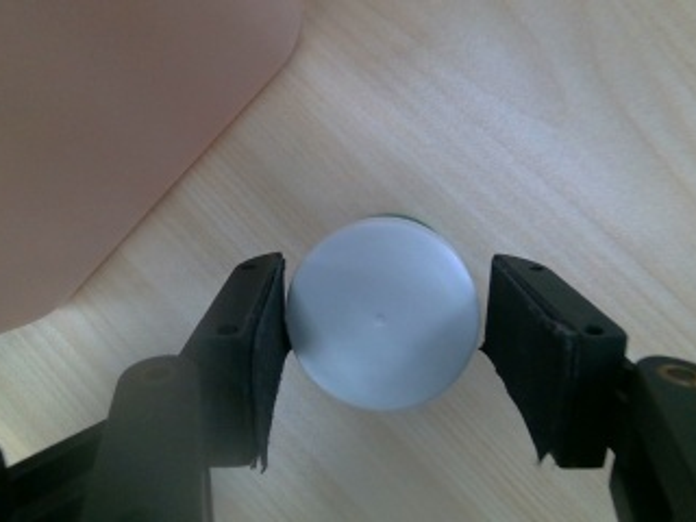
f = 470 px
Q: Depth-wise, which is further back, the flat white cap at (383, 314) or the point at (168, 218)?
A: point at (168, 218)
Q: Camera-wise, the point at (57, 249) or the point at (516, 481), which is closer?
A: point at (57, 249)
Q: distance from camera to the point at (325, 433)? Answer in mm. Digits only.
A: 162
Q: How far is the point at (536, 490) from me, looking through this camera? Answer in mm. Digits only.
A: 155
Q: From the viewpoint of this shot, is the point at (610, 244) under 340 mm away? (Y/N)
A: Y
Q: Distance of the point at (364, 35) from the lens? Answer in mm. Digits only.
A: 144
